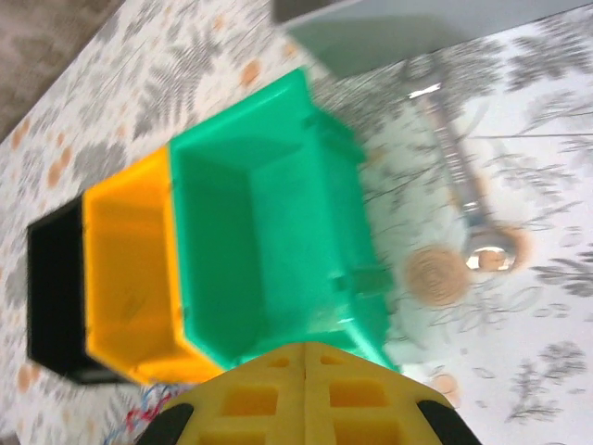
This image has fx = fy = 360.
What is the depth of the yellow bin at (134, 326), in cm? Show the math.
Physical size ≈ 18.0 cm
Opposite edges: (110, 178), (160, 381)
Apparent size = √((160 - 110)² + (381 - 178)²) = 209 px
Depth = focal length × physical size / apparent size = 360 × 18.0 / 209 = 31.0 cm
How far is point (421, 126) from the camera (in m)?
0.242
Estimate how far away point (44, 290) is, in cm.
40.4
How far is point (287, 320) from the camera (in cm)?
28.2
